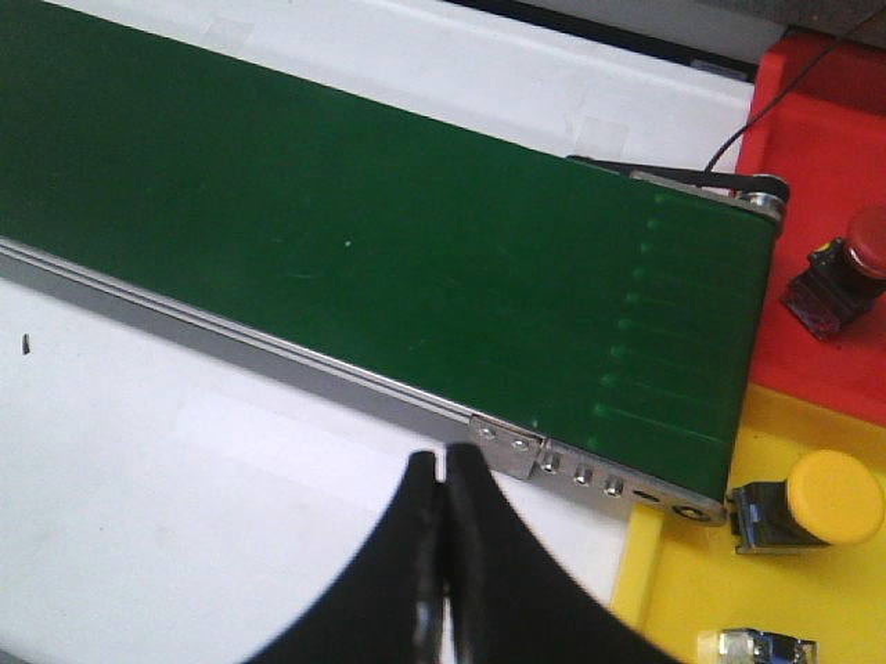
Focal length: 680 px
Is the yellow tray at (684,587) or the yellow button located closer to the gripper's fingertips?
=> the yellow button
Hey, the gripper's getting a bit close to the red round cap at (865,235) — which way should it scoot sideways to line up?
=> right
Considering only the image's vertical axis, to reach the yellow button, which way does the red round cap at (865,235) need to move?
=> down
